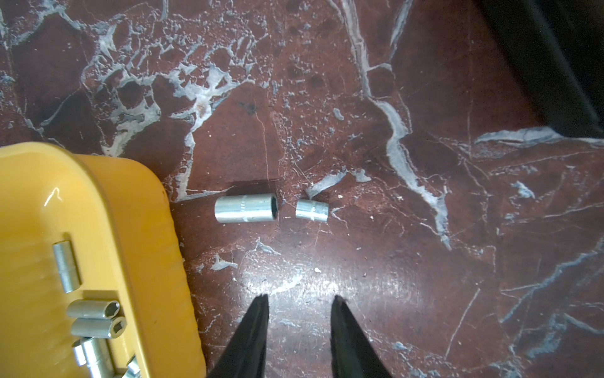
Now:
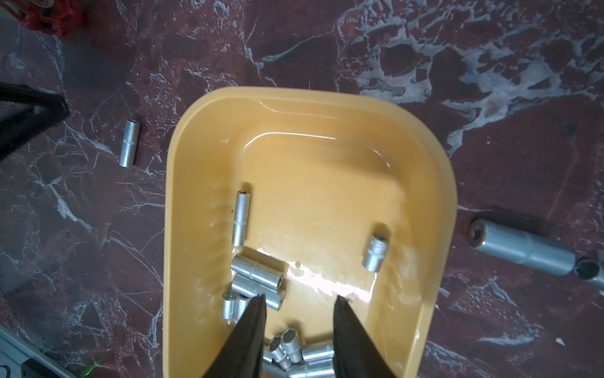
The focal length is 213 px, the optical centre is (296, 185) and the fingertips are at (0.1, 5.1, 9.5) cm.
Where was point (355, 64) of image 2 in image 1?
[105, 107]
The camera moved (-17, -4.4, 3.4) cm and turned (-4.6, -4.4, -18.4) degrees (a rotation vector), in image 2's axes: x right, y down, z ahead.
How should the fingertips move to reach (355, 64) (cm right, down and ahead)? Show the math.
Match in image 1: (105, 107)
Lens distortion: small
Corrected for the turn = (105, 107) rotated by (4.6, 4.4, 18.4) degrees = (161, 39)
Parallax in x = 161 − 355 = -194 px
Pixels from centre = 161 − 296 = -135 px
Depth = (focal length × move right − pixels from centre × move ahead) ÷ parallax = (213 × (-17) − (-135) × 3.4) ÷ (-194) = (-3621 − (-459)) ÷ (-194) = -3162 ÷ (-194) = 16.3 cm
Right of the camera ≈ 4.5 cm
Down from the camera ≈ -8.6 cm
Offset = (right, down, depth) − fingertips = (4.5, -8.6, 16.3) − (0.1, 5.1, 9.5) = (4.4, -13.7, 6.8) cm
If I closed now, would that point be between the fingertips? no
